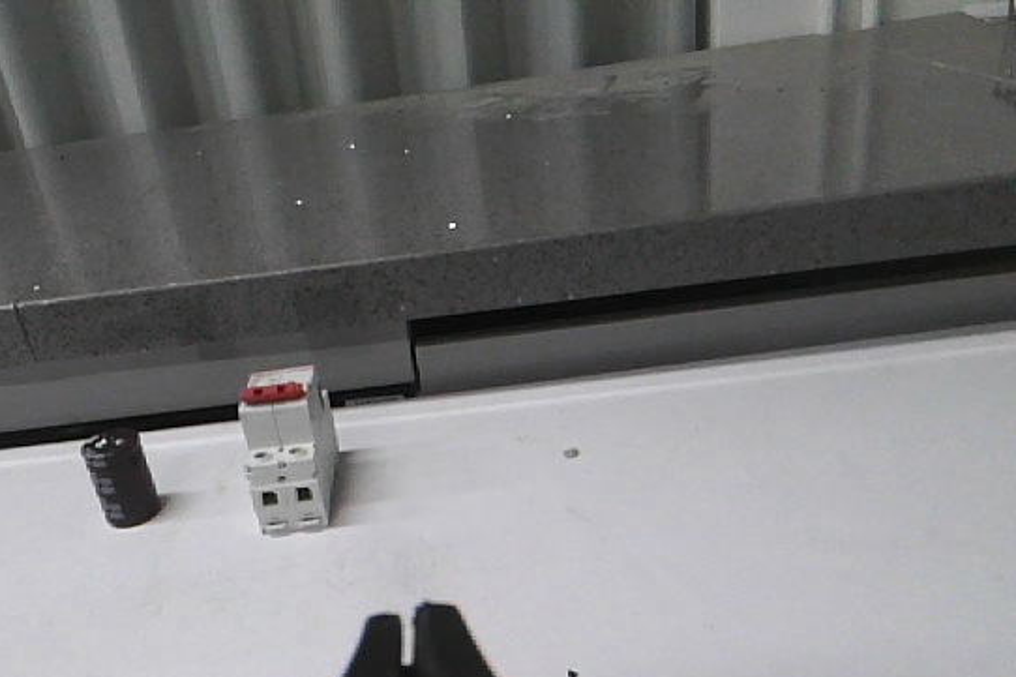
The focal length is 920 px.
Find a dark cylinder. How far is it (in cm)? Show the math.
Pixel: (113, 458)
Endpoints: (105, 431), (137, 523)
Size in the image = sqrt((137 - 105)**2 + (523 - 431)**2) = 97 px
Actual size ~ 5.3 cm
Distance = focal length * actual size / size in the image = 920 * 5.3 / 97 = 50.3 cm
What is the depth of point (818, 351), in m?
0.562
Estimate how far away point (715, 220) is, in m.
0.514
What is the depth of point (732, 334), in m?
0.573
